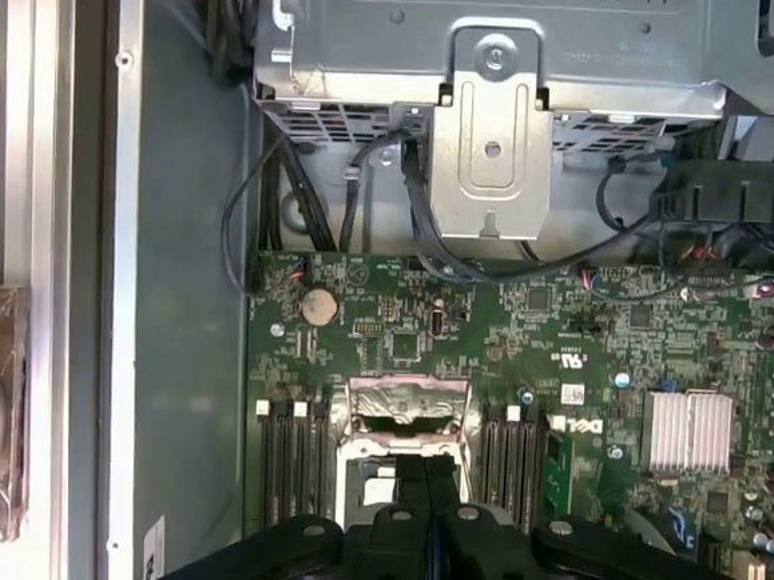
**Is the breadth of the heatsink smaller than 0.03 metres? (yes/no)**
no

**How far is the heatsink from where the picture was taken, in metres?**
0.293

